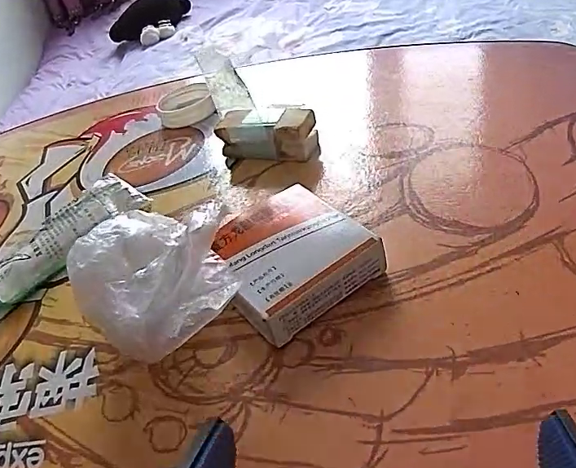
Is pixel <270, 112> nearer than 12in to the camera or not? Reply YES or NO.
YES

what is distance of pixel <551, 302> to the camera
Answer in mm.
approximately 150mm

